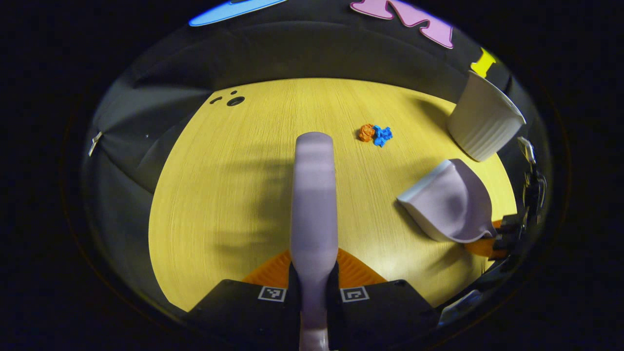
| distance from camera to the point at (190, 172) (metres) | 0.23 |
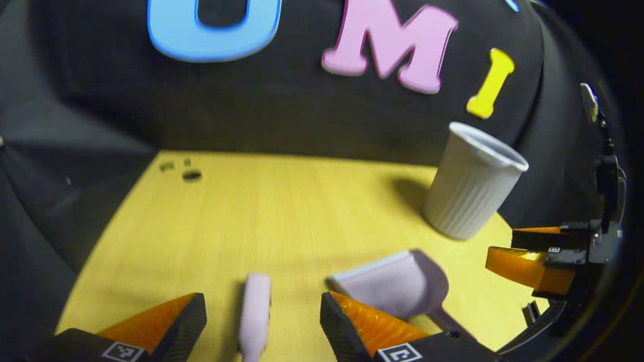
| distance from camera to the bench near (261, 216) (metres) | 0.48 |
